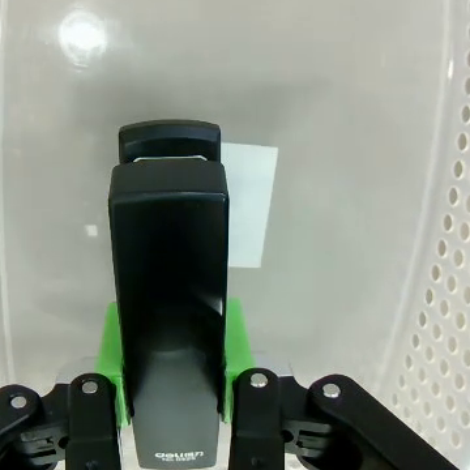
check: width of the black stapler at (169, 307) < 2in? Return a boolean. true
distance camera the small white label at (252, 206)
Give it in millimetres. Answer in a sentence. The camera is separated from the small white label at (252, 206) by 184mm.
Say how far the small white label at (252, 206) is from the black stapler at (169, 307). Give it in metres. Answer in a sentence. The segment joining the small white label at (252, 206) and the black stapler at (169, 307) has a length of 0.085m.
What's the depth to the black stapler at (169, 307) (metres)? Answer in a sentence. Relative to the camera, the black stapler at (169, 307) sits at a depth of 0.109m.
